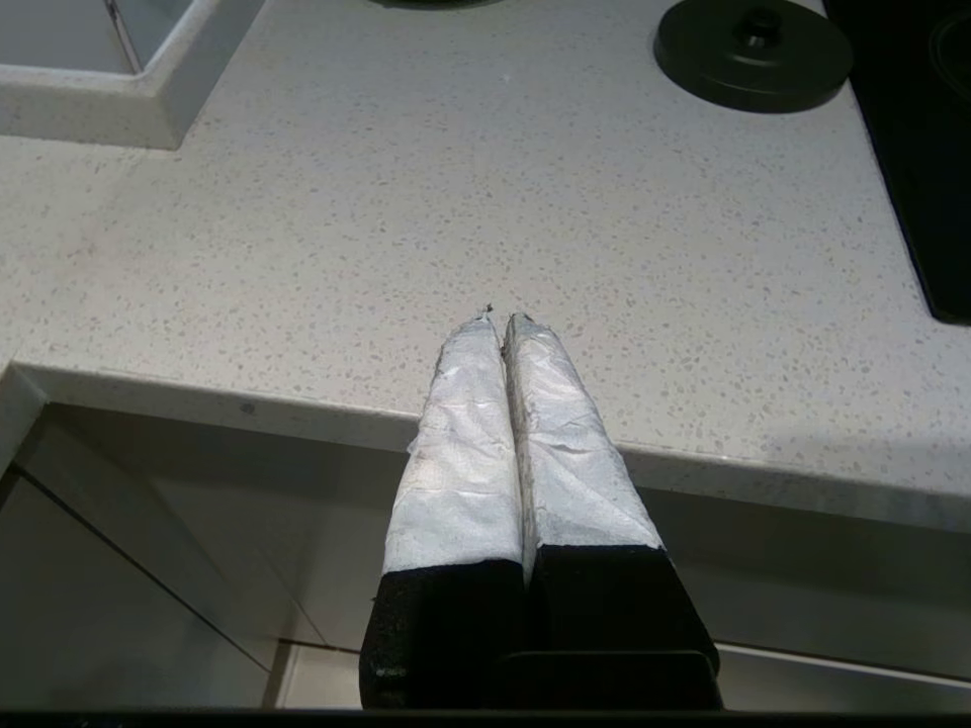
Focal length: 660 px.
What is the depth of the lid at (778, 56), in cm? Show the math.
True span ≈ 14.1 cm
Endpoints: (656, 56), (852, 56)
Span in the image = 852 - 656 = 196 px
Depth = focal length * true span / span in the image = 660 * 14.1 / 196 = 47.5 cm
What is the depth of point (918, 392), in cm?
33.2
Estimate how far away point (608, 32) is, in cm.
51.9
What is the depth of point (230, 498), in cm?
52.3
